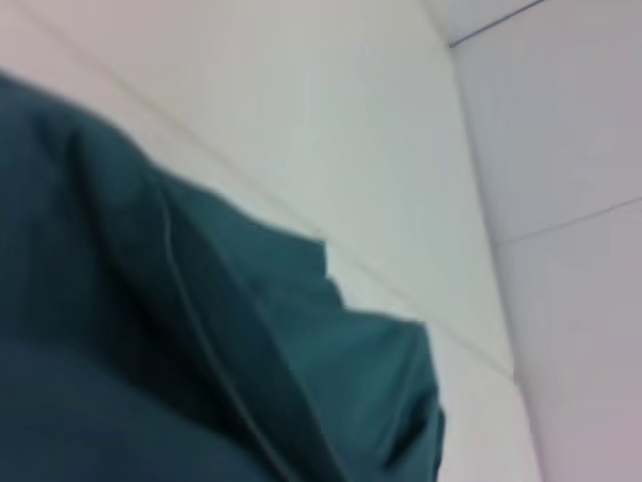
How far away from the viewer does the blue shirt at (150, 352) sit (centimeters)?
23.6 cm
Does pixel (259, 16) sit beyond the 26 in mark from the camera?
no
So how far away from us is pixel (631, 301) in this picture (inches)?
29.5 in
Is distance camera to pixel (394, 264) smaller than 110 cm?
yes
